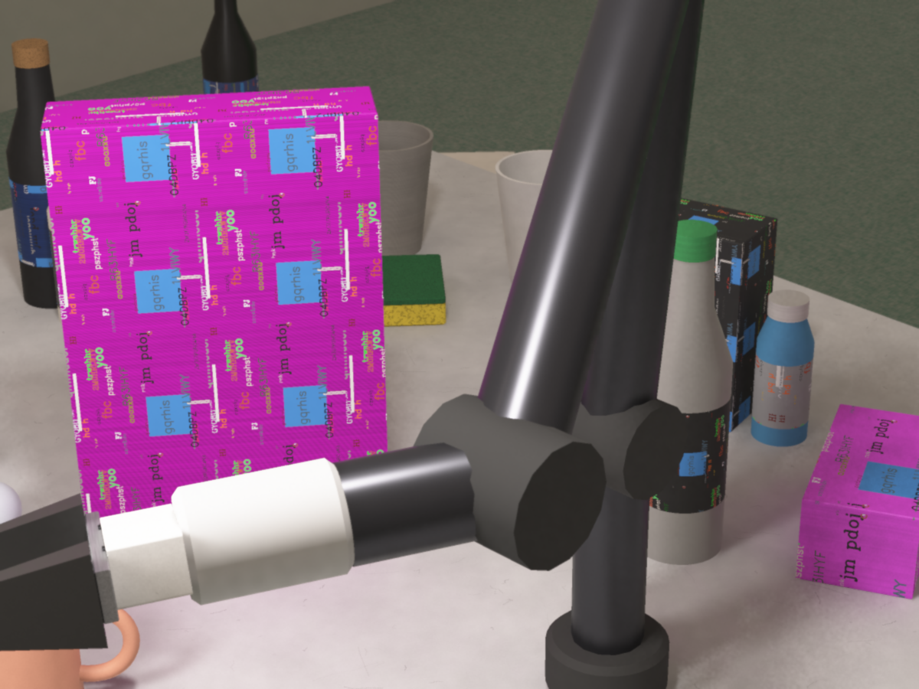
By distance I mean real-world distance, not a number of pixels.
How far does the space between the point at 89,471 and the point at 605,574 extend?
36.1cm

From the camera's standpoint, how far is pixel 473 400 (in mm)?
778

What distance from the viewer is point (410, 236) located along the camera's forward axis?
5.625 ft

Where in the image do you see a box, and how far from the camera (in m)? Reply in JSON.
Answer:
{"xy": [217, 285], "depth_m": 1.170}

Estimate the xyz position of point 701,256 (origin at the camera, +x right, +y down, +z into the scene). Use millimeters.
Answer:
(152, -55, 1163)

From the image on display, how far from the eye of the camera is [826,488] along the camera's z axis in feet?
3.977

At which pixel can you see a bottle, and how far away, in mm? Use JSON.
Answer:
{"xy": [700, 400], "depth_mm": 1190}

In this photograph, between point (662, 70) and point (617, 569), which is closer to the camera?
point (662, 70)

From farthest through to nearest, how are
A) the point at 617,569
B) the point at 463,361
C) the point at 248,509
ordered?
1. the point at 463,361
2. the point at 617,569
3. the point at 248,509

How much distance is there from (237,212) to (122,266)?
0.080m

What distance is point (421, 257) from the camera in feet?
5.431

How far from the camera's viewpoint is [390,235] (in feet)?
5.594

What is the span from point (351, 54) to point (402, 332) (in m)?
3.758

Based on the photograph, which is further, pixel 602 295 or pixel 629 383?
pixel 629 383

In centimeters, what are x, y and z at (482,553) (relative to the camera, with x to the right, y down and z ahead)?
(1.6, 14.2, 125.9)

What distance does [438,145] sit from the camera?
454.1cm

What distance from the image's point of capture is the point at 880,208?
413.8 centimetres

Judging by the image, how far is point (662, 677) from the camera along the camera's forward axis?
1101 mm

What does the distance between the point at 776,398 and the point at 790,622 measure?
0.237m
